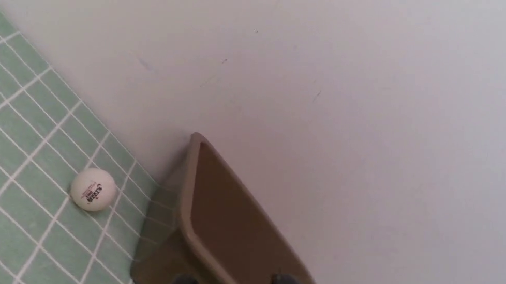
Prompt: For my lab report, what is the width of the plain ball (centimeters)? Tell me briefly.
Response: roughly 3.9 cm

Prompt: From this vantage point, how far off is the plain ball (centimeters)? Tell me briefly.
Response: Around 41.9 cm.

